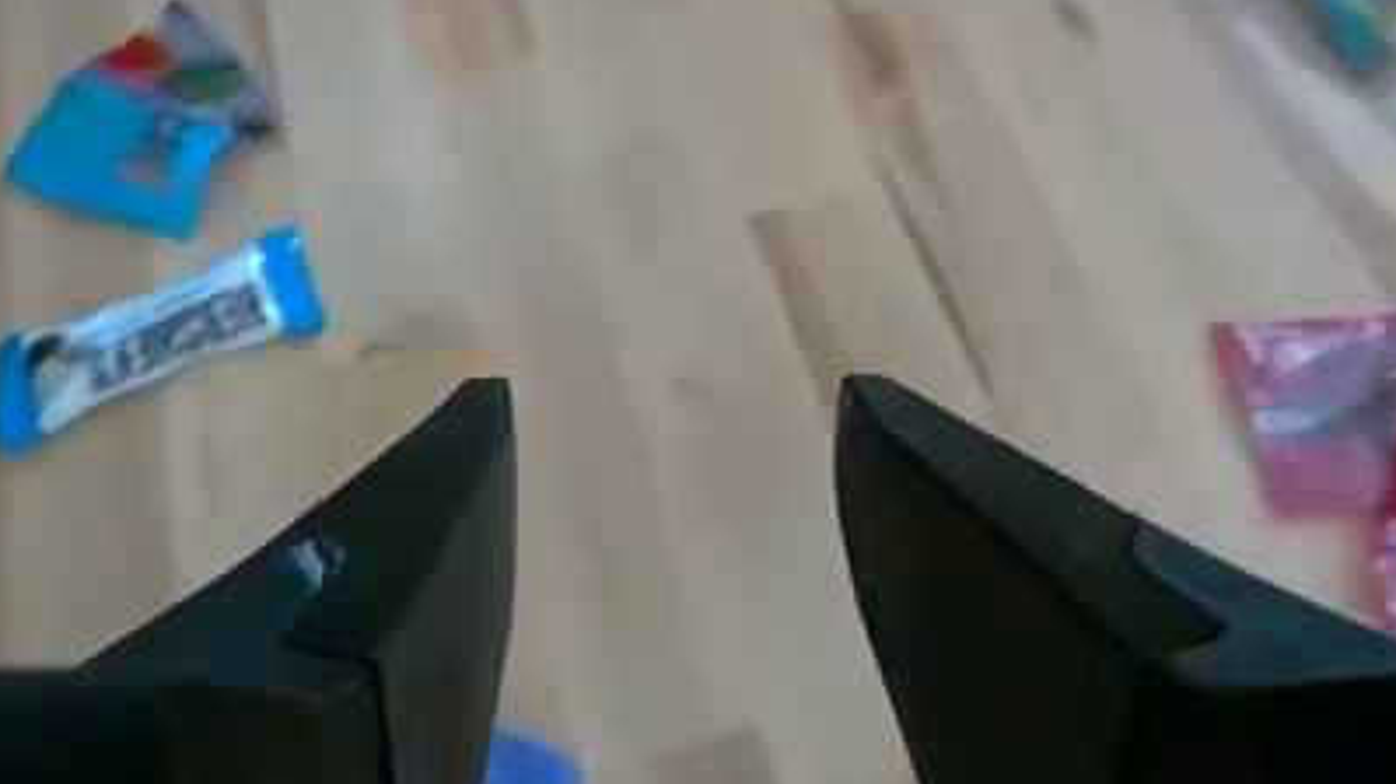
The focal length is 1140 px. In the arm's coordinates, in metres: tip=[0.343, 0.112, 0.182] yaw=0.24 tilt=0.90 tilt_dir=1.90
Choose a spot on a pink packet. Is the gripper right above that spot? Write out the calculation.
Pink packet: at (1327, 376)
Where the gripper would land: (729, 730)
Error right in the image ≈ 0.167 m
Error up in the image ≈ 0.088 m
Image right, in the arm's axes = (cos(yaw), sin(yaw)) = (cos(0.24), sin(0.24)) = (0.971, 0.238)
Image up, in the arm's axes = (-sin(yaw), cos(yaw)) = (-0.238, 0.971)
Move = error right · image right + error up · image up = 0.167 · (0.971, 0.238) + 0.088 · (-0.238, 0.971) = (0.141, 0.125) m
Target = tip + move = (0.343, 0.112) + (0.141, 0.125) = (0.484, 0.237) m
Distance to move = √(0.141² + 0.125²) = 0.188 m
Lined up (within 0.02 m)? 0.188 ≥ 0.02, so no
